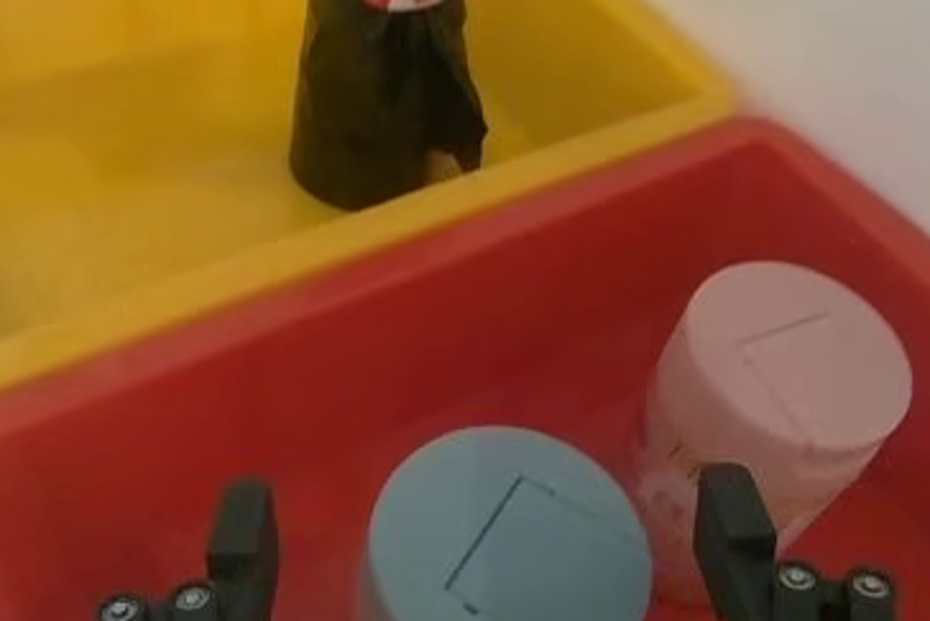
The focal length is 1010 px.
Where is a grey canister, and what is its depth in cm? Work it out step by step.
Location: (507, 571)
Edges: (366, 566), (650, 566)
Span in the image = 650 - 366 = 284 px
Physical span ≈ 4.8 cm
Depth = focal length · physical span / span in the image = 1010 · 4.8 / 284 = 17.1 cm
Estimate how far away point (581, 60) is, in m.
0.326
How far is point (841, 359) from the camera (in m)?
0.208
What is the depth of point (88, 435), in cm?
19.9
